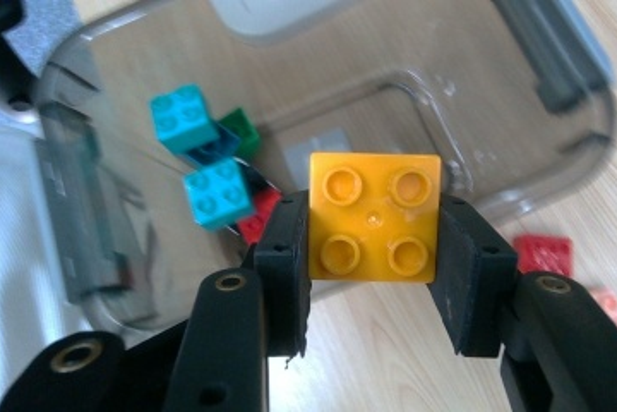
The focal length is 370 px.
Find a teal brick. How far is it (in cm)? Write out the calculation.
Pixel: (184, 124)
Edges: (171, 93), (193, 148)
Span in the image = √((193 − 171)² + (148 − 93)²) = 59 px
True span ≈ 3.6 cm
Distance = focal length × true span / span in the image = 370 × 3.6 / 59 = 22.6 cm
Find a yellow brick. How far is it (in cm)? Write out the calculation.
Pixel: (374, 191)
Edges: (372, 281), (375, 155)
Span in the image = √((375 − 372)² + (281 − 155)²) = 126 px
True span ≈ 3.4 cm
Distance = focal length × true span / span in the image = 370 × 3.4 / 126 = 10.0 cm
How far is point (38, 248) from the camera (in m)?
0.279
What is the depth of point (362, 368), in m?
0.259
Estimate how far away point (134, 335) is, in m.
0.151
